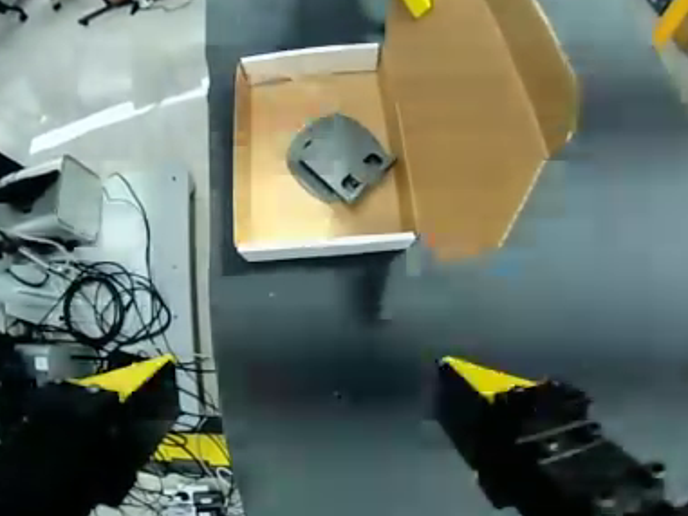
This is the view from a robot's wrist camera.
Using depth, how far is the spot at pixel <156, 170> from the spot at pixel <112, 107>? Use cm.
=> 49.2
Work out how far the spot at pixel <475, 291> is from the spot at pixel <613, 177>. Use cm.
=> 22.8
So how far away from us is the spot at pixel <392, 331> in this picture? Use cm.
=> 32.4
Camera-wise, the spot at pixel <112, 318> or the spot at pixel <112, 107>, which is closer?
=> spot at pixel <112, 318>
What is the distance between the camera and the spot at pixel <156, 170>? Use cm.
=> 107.0
